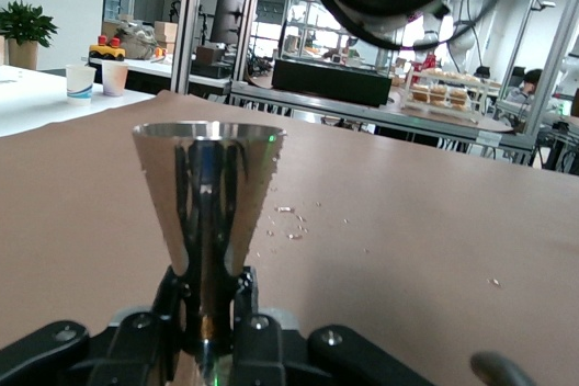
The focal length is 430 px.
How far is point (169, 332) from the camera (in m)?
0.125
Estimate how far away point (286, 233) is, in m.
0.481
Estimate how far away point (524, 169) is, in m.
1.004
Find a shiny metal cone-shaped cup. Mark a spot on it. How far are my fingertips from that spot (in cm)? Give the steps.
Where the fingertips would meet: at (210, 305), depth ≈ 16.4 cm
Shiny metal cone-shaped cup: at (207, 170), depth ≈ 10.5 cm
Ahead = object depth − fingertip depth = 10.5 − 16.4 = -5.9 cm
Right of the fingertips ≈ 0.3 cm
Down from the fingertips ≈ -5.6 cm
Distance = √(ahead² + right² + down²) = √((-5.9)² + 0.3² + (-5.6)²) = 8.1 cm
